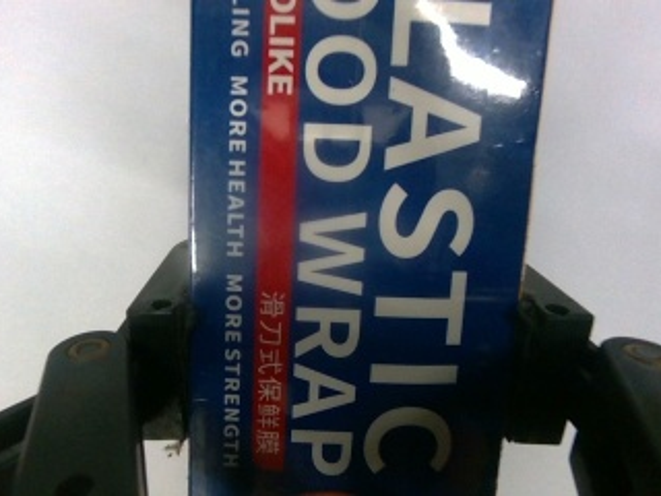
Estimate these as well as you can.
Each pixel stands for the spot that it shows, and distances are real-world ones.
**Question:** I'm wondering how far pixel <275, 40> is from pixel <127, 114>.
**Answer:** 11.9 cm.

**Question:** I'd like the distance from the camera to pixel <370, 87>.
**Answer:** 5.8 cm.

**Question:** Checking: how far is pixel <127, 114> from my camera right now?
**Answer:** 15.4 cm.

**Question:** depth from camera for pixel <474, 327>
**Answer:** 6.5 cm.

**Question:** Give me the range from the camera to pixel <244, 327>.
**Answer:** 6.3 cm.

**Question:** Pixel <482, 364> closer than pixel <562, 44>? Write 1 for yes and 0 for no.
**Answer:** 1

